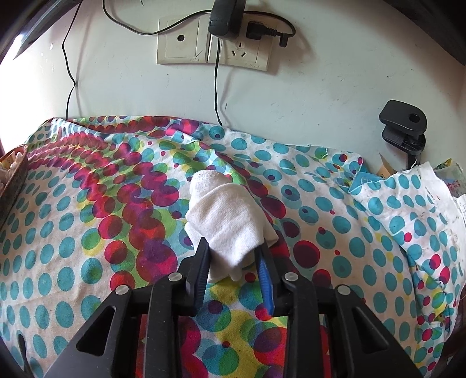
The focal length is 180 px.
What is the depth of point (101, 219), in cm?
14.7
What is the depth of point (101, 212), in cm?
15.2
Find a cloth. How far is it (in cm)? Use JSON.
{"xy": [224, 214], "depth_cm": 11.3}
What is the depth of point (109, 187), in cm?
17.6
